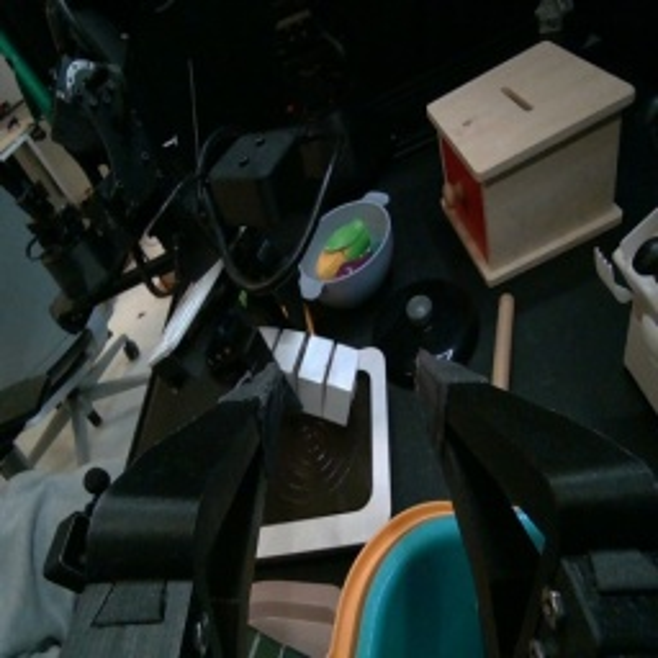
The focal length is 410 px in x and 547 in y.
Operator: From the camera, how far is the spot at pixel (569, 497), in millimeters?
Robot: 71 mm.
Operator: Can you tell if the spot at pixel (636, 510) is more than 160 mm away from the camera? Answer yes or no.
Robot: no
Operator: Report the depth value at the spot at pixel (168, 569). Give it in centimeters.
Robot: Somewhere near 7.0 cm.
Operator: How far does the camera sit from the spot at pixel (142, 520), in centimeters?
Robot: It's roughly 7.1 cm from the lens.
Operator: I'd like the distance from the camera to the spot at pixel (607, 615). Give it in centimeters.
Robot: About 6.5 cm from the camera.
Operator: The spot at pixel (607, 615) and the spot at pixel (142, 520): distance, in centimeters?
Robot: Straight line: 7.9 cm.
